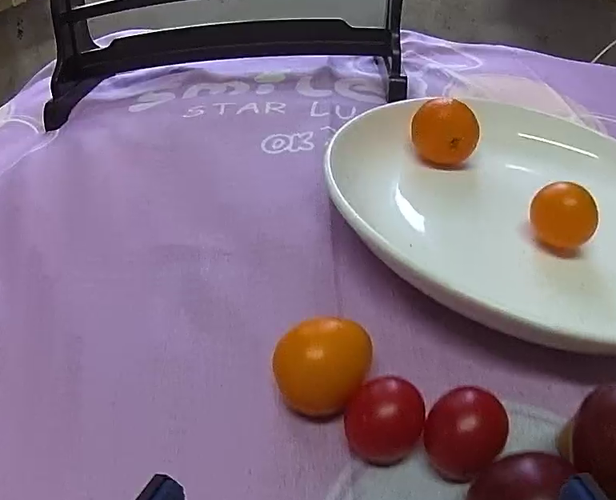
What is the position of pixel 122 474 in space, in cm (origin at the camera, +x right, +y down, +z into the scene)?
(-7.3, 8.0, 16.2)

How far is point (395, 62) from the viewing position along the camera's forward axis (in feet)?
1.44

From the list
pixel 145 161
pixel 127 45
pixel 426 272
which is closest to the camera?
pixel 426 272

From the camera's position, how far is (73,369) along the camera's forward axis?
202 millimetres

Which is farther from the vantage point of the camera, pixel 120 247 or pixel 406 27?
pixel 406 27

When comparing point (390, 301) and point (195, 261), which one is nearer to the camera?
point (390, 301)

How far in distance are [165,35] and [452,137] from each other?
1.102 feet

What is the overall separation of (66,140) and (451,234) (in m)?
0.33

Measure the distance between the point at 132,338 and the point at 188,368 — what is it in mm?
35

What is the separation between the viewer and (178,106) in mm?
421

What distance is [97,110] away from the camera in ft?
1.50

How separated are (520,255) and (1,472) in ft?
0.90

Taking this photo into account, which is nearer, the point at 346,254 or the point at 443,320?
the point at 443,320

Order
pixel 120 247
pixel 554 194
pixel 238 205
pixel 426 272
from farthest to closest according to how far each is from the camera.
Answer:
1. pixel 238 205
2. pixel 120 247
3. pixel 554 194
4. pixel 426 272

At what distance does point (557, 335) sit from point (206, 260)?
0.577 feet

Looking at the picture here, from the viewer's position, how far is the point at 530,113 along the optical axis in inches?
13.95

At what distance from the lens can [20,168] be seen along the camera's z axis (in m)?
0.36

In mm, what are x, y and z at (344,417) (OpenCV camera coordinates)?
(13, 59, 168)

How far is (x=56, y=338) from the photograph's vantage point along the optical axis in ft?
0.71

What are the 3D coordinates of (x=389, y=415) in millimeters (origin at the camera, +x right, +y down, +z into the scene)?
(27, 56, 158)

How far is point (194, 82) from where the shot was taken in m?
0.48

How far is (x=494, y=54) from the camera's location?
1.760ft

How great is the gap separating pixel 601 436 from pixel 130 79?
1.838ft
